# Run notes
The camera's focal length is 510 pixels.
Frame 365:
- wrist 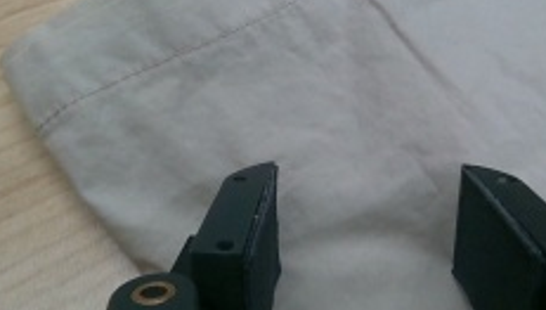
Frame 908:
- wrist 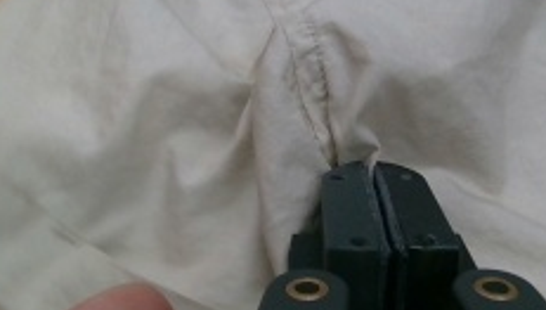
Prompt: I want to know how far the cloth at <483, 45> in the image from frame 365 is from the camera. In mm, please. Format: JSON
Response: {"result_mm": 137}

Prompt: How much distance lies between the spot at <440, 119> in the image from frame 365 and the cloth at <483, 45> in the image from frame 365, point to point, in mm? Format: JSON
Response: {"result_mm": 38}

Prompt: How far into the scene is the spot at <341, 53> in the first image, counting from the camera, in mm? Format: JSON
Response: {"result_mm": 124}

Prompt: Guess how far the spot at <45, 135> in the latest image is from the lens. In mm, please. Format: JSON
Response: {"result_mm": 108}

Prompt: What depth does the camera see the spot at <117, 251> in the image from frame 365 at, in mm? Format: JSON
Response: {"result_mm": 107}

